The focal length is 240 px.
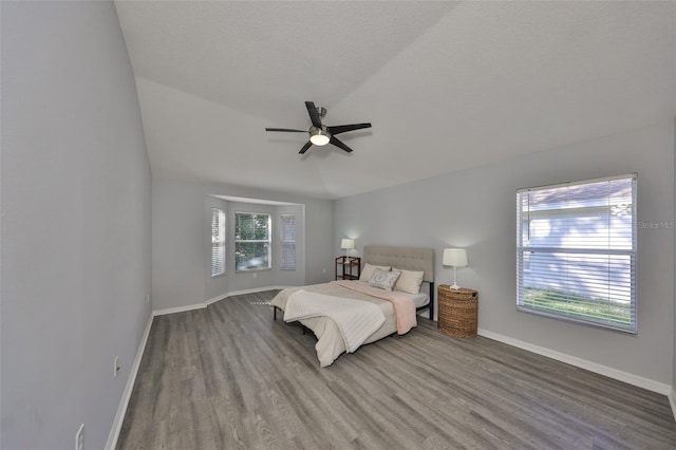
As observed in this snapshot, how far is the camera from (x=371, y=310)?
3.30 m

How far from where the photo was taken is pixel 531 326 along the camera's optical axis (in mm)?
3115

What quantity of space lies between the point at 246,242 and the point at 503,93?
581 centimetres

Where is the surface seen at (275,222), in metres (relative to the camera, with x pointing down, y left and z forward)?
(-0.07, 1.74, 6.59)

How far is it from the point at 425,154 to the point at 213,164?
3.64m

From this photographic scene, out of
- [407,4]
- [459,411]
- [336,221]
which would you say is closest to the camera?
[407,4]

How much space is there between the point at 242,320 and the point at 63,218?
359 cm

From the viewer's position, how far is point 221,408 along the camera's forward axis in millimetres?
2092

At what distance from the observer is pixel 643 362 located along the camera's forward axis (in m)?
2.37

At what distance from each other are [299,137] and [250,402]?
138 inches

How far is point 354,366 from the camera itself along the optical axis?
2.77 meters

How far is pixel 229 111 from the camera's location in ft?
10.3

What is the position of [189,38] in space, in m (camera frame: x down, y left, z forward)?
(-1.57, 1.25, 2.01)

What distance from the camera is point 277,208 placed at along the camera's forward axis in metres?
6.60

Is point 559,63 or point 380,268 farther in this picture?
point 380,268

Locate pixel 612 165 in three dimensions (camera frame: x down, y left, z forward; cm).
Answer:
(-65, -300, 261)

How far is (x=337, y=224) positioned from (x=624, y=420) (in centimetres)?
556

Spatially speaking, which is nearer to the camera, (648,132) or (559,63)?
(559,63)

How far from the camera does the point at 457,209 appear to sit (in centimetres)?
395

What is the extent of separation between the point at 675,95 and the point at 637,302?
6.40 ft

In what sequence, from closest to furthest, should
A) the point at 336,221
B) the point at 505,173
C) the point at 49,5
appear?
the point at 49,5
the point at 505,173
the point at 336,221

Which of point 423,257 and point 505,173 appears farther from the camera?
point 423,257

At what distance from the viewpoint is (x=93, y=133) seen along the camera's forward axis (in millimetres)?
1353
